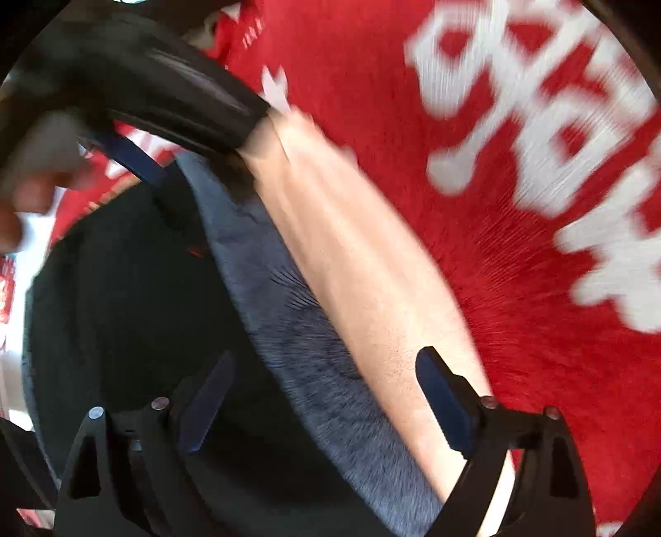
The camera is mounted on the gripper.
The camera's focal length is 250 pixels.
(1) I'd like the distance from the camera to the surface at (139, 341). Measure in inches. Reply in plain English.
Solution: The range from the camera to the surface at (139, 341) is 5.5in.
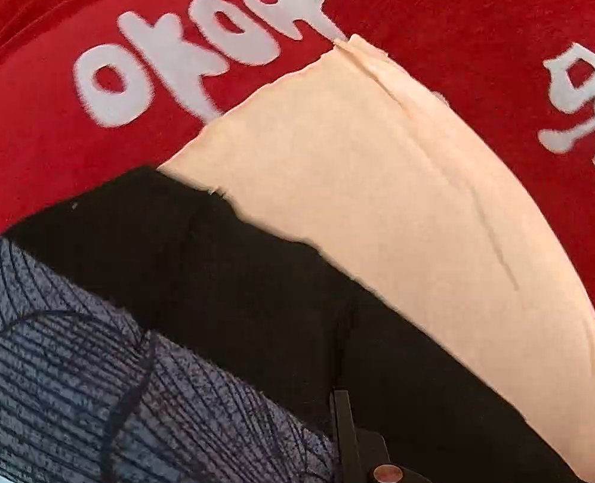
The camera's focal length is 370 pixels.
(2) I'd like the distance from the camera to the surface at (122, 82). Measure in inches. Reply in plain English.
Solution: The range from the camera to the surface at (122, 82) is 10.6in.
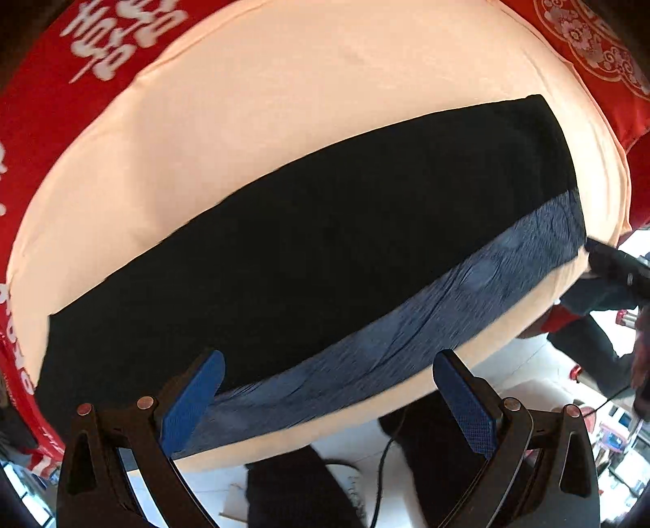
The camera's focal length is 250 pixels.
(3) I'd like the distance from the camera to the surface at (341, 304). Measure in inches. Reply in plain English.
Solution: The range from the camera to the surface at (341, 304) is 6.8in.
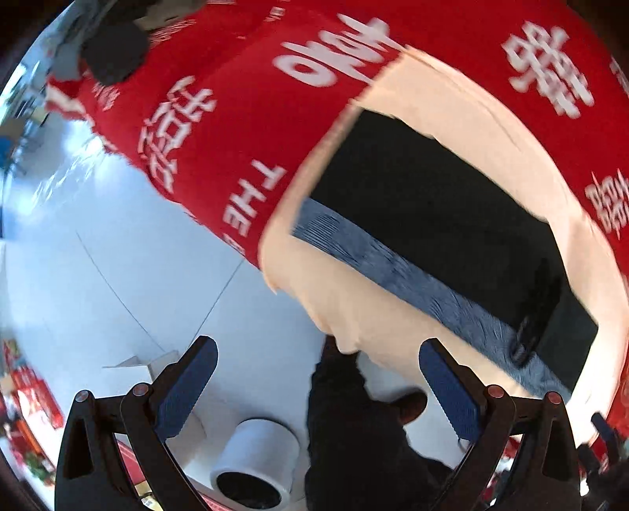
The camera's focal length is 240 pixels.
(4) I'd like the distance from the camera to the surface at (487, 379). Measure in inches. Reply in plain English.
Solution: The range from the camera to the surface at (487, 379) is 10.6in.
